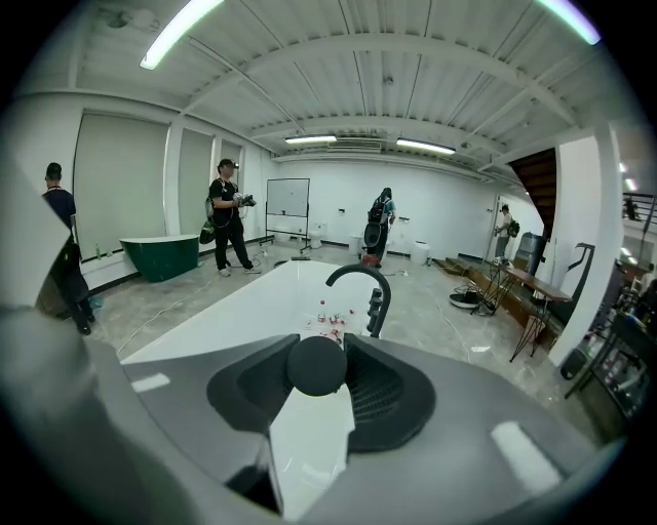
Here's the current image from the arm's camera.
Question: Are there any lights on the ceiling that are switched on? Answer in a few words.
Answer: Yes, several are on

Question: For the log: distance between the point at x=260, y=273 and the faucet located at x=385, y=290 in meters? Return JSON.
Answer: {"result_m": 2.4}

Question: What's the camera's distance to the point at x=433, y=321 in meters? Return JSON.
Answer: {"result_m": 1.5}

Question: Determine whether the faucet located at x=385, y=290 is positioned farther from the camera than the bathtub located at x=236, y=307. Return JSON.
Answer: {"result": false}

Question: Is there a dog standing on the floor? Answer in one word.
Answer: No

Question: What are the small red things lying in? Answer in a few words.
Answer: The white bathtub

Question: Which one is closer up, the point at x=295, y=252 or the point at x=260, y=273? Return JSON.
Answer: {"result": "point at x=260, y=273"}

